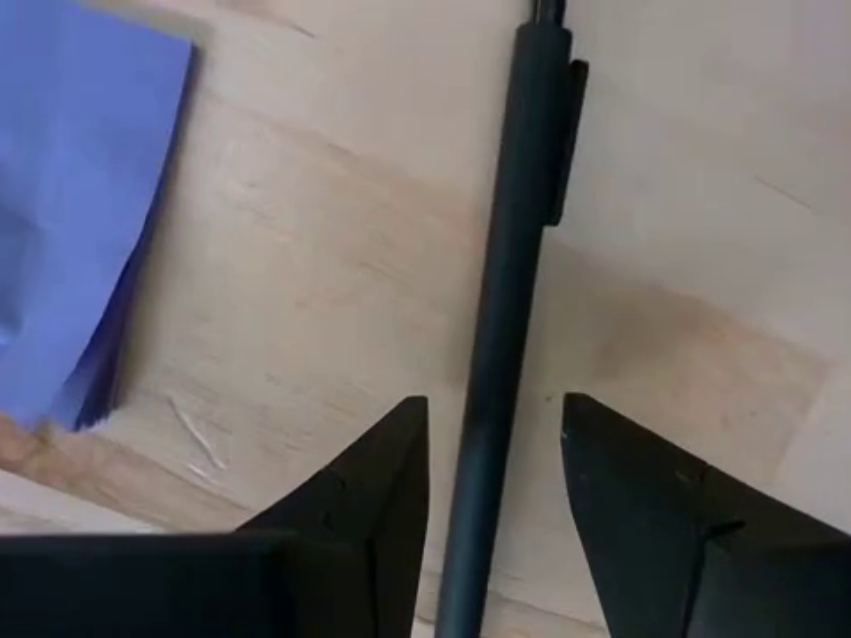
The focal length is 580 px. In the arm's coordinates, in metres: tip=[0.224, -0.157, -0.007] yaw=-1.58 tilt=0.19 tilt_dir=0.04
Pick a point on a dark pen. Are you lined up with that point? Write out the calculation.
Dark pen: pixel (506, 303)
Where the gripper would land: (505, 423)
Error right in the picture ~ 0.000 m
Error up in the picture ~ 0.023 m
Picture right, in the arm's axes = (cos(yaw), sin(yaw)) = (cos(-1.58), sin(-1.58)) = (-0.009, -1.000)
Picture up, in the arm's axes = (-sin(yaw), cos(yaw)) = (1.000, -0.009)
Move = error right * picture right + error up * picture up = 0.000 * (-0.009, -1.000) + 0.023 * (1.000, -0.009) = (0.023, 0.000) m
Goal = tip + move = (0.224, -0.157) + (0.023, 0.000) = (0.247, -0.157) m
Distance to move = sqrt(0.023**2 + 0.000**2) = 0.023 m
Lined up (within 0.02 m)? 0.023 >= 0.02, so no
